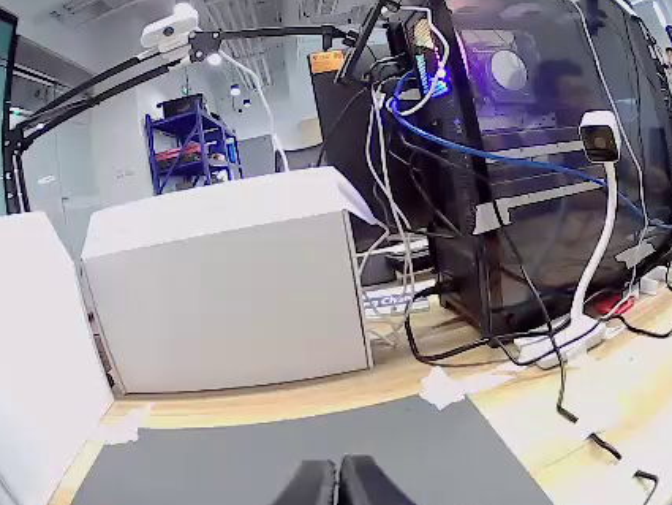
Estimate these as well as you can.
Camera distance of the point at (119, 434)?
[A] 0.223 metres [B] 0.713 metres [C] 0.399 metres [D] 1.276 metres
C
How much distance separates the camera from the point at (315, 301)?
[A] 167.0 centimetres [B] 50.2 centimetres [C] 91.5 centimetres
B
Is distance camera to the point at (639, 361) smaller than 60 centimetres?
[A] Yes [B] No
A
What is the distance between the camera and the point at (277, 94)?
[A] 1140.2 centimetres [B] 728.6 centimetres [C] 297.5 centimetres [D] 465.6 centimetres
D
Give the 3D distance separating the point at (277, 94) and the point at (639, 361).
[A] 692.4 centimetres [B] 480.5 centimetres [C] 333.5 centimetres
B
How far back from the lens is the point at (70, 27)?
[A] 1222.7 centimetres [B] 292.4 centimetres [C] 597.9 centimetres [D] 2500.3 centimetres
B
